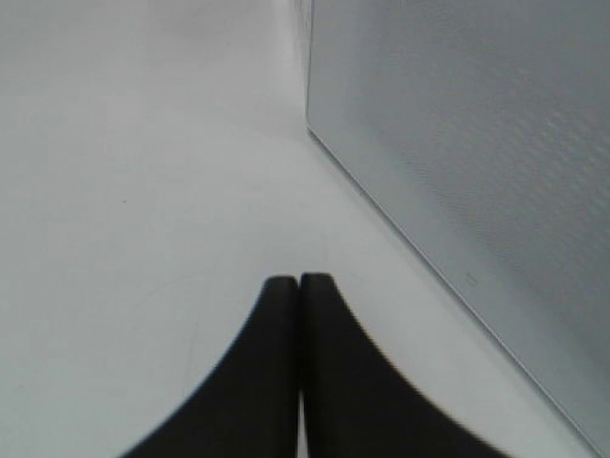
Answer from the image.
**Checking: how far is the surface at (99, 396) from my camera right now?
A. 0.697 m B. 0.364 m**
B

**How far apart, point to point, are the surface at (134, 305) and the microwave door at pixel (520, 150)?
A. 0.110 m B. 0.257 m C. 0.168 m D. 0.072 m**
B

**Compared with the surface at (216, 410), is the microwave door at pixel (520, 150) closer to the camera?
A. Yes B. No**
B

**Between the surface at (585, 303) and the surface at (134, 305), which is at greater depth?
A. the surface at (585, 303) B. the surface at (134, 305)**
B

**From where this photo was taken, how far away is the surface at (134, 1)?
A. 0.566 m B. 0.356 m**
A

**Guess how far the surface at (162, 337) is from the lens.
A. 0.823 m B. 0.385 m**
B

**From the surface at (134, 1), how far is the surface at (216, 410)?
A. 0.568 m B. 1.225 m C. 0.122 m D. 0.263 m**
A

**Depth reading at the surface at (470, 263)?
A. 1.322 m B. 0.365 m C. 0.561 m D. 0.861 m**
B

